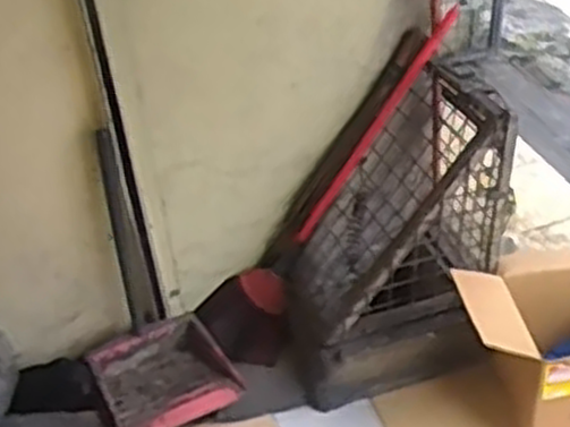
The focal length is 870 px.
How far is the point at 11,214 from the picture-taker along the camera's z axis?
175.6 centimetres

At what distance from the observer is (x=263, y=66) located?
6.212 feet

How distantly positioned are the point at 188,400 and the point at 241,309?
0.318 meters

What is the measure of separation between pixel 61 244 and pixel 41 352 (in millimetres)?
264

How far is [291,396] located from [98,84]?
79.1 cm

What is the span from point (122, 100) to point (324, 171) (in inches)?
19.59

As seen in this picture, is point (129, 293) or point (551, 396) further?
point (129, 293)

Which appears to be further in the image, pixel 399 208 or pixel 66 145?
pixel 399 208

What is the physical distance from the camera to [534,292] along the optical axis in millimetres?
1864

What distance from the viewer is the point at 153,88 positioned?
1.807 meters

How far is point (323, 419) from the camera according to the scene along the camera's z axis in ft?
6.206

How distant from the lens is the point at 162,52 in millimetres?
1778

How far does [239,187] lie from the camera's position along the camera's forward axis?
2.009 m

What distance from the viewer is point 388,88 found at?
193.4cm

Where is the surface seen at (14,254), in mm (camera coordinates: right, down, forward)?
(-532, 80, 1796)

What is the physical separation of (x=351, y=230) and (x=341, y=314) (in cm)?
21.9

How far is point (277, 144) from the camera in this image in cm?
198.8

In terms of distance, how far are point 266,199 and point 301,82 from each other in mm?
291

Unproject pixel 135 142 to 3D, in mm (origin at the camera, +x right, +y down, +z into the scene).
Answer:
(-305, -147, 1837)

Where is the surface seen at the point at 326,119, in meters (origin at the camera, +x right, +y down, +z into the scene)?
(0.096, -0.215, 1.992)
